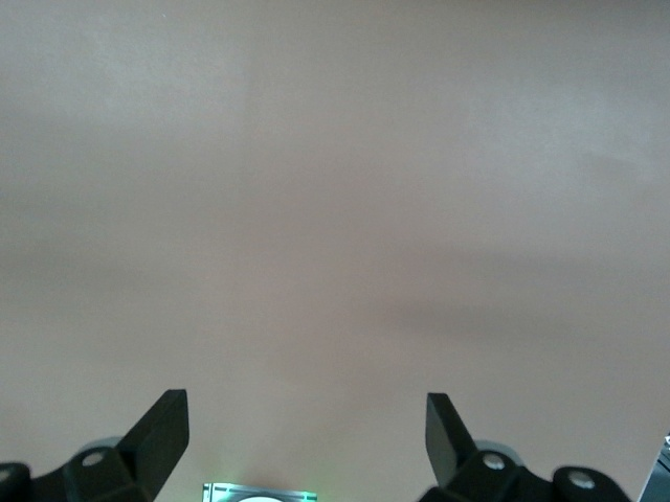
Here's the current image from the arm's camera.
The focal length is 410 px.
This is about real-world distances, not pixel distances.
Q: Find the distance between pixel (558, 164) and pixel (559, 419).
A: 42.2 centimeters
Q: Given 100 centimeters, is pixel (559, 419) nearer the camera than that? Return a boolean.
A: true
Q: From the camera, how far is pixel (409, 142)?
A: 54.7 centimeters
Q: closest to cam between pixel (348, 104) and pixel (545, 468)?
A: pixel (348, 104)
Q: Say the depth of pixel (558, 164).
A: 55.9 centimeters
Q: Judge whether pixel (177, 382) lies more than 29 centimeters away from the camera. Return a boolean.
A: true
